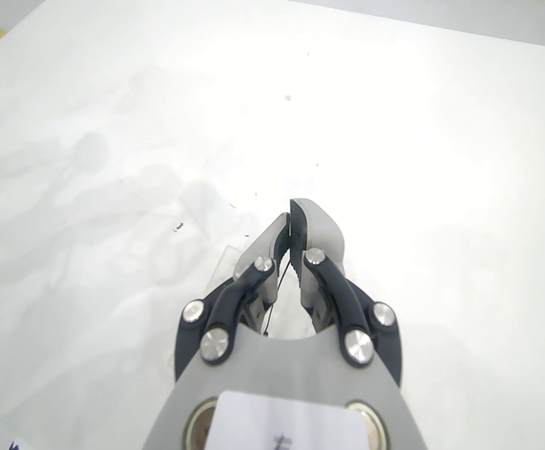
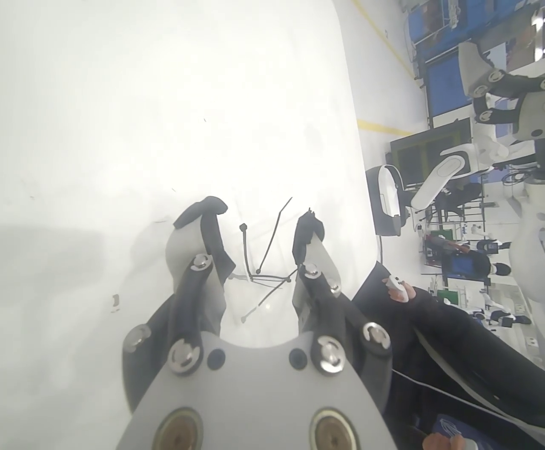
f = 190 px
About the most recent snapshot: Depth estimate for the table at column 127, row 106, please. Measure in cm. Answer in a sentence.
The table at column 127, row 106 is at a depth of 14.3 cm.
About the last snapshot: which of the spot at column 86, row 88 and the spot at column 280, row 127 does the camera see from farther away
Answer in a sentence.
Of the spot at column 86, row 88 and the spot at column 280, row 127, the one sitting further away is the spot at column 280, row 127.
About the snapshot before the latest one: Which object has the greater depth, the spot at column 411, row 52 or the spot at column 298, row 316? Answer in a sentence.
Of the spot at column 411, row 52 and the spot at column 298, row 316, the one with the larger depth is the spot at column 411, row 52.
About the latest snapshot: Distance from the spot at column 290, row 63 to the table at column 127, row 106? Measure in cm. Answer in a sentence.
Measured in 3D, the distance from the table at column 127, row 106 to the spot at column 290, row 63 is 25.1 cm.
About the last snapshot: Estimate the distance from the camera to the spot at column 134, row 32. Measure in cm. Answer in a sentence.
The spot at column 134, row 32 has a depth from the camera of 15.0 cm.
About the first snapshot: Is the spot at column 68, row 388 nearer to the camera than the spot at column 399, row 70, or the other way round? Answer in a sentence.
In the comparison between the spot at column 399, row 70 and the spot at column 68, row 388, the closer to the camera is the spot at column 68, row 388.
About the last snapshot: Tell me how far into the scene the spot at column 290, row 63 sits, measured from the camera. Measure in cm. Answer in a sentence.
The scene depth at the spot at column 290, row 63 is 28.3 cm.
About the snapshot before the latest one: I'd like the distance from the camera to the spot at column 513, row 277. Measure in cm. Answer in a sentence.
Measured from the camera, the spot at column 513, row 277 is 16.9 cm away.
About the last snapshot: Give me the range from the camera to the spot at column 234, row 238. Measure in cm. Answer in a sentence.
The camera's distance to the spot at column 234, row 238 comes out to 19.8 cm.
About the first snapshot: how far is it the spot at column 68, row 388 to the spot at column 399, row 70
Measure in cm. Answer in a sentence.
Between the spot at column 68, row 388 and the spot at column 399, row 70, the distance is 48.6 cm.
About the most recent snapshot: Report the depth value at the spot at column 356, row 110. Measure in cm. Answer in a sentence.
The spot at column 356, row 110 is at a depth of 208.9 cm.
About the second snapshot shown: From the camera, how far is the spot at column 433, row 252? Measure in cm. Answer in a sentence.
The spot at column 433, row 252 has a depth from the camera of 417.3 cm.
